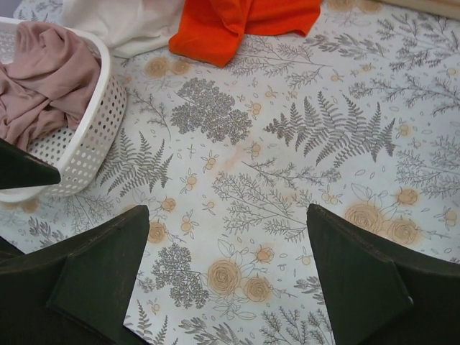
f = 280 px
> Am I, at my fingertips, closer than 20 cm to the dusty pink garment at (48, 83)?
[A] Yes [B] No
B
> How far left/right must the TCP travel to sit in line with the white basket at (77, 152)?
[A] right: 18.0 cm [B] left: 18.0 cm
B
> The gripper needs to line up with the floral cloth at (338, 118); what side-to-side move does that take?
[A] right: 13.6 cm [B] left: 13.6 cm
A
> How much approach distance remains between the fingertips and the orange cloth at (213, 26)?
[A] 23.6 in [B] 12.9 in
B
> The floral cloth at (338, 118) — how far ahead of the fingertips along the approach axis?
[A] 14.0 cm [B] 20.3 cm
B
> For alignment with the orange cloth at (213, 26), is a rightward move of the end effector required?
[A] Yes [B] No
B
